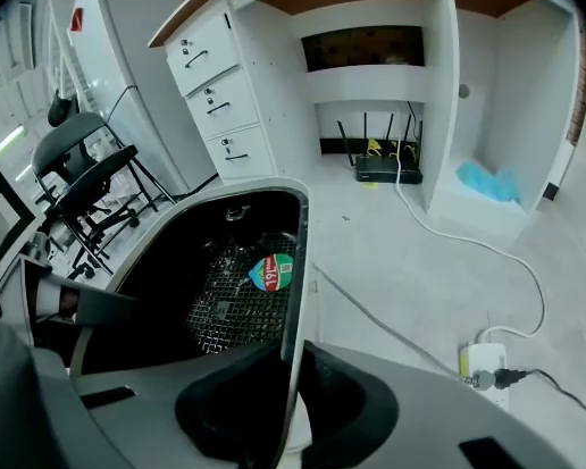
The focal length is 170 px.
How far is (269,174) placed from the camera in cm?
63.1

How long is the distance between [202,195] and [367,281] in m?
0.34

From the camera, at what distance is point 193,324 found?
156 millimetres

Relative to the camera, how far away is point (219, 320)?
0.507 ft

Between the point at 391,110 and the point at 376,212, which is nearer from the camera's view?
the point at 376,212

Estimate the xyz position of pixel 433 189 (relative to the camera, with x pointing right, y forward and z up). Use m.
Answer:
(0.413, 0.423, 0.144)

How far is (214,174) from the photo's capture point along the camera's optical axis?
107.2 centimetres

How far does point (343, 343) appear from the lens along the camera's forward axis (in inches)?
10.38

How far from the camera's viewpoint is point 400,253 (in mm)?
376

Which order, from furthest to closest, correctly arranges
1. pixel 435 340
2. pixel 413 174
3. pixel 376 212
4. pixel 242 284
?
pixel 413 174 > pixel 376 212 > pixel 435 340 > pixel 242 284

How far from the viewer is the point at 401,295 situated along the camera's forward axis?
30.1 cm

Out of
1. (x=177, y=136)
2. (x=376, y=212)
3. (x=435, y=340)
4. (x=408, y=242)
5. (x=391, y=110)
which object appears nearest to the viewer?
(x=435, y=340)

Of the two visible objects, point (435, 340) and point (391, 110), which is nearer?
point (435, 340)

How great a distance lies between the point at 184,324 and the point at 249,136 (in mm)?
594

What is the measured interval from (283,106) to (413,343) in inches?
30.97

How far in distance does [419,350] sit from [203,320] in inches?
13.54

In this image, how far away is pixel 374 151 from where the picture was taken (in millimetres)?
839

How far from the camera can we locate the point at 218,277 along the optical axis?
7.61 inches

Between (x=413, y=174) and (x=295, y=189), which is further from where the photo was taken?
(x=413, y=174)

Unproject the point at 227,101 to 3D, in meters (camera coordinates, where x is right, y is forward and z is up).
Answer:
(-0.211, 0.481, 0.447)

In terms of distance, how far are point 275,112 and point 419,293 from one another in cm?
67.3

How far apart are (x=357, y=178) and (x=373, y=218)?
252 mm

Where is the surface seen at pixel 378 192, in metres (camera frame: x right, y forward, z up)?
(0.310, 0.585, 0.157)
